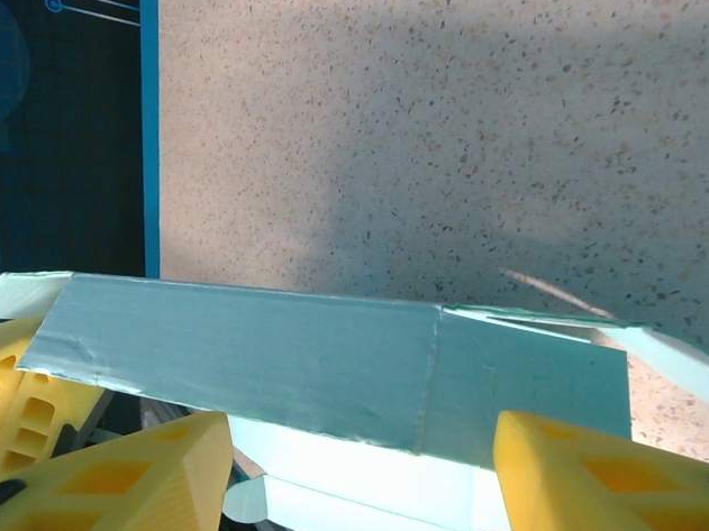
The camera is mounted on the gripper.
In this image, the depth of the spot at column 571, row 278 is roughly 20 centimetres.
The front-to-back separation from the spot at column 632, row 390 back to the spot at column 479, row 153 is 4 centimetres.
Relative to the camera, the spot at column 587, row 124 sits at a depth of 19 centimetres.
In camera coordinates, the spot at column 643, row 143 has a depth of 17 centimetres.
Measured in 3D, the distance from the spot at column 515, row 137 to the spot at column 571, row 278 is 7 centimetres.
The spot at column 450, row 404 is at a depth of 11 centimetres.
